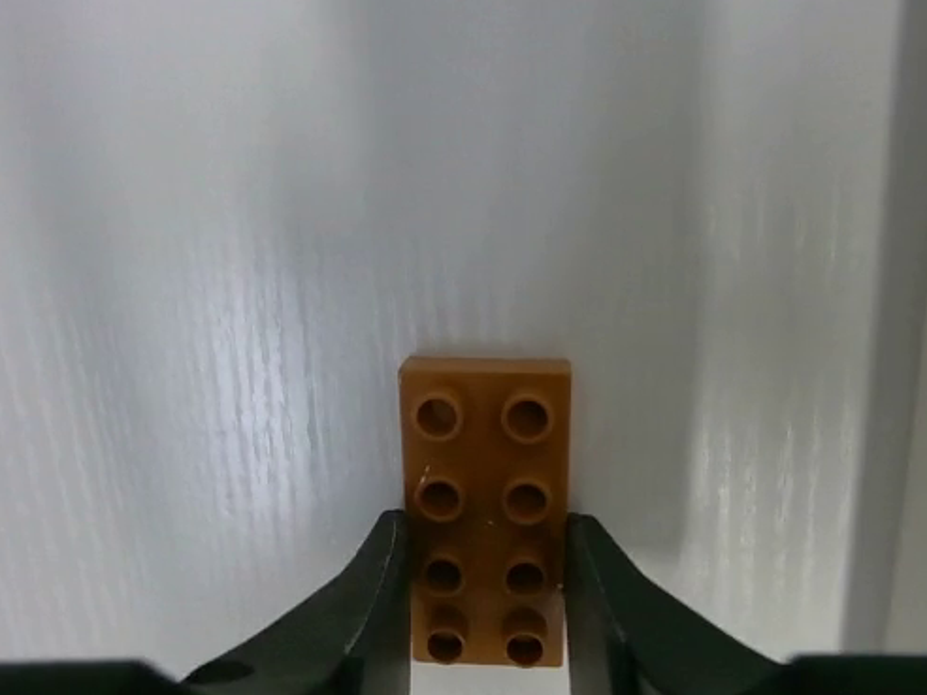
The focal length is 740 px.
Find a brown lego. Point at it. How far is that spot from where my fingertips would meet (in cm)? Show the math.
Where the fingertips would meet: pixel (491, 533), depth ≈ 14.9 cm
Brown lego: pixel (485, 424), depth ≈ 13.4 cm
Forward = object depth − fingertip depth = 13.4 − 14.9 = -1.5 cm
Right of the fingertips ≈ -0.1 cm
Down from the fingertips ≈ -2.2 cm
Distance = √(forward² + right² + down²) = √((-1.5)² + (-0.1)² + (-2.2)²) = 2.7 cm
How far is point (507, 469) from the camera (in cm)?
13.6
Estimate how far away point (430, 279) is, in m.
0.136
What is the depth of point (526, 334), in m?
0.138
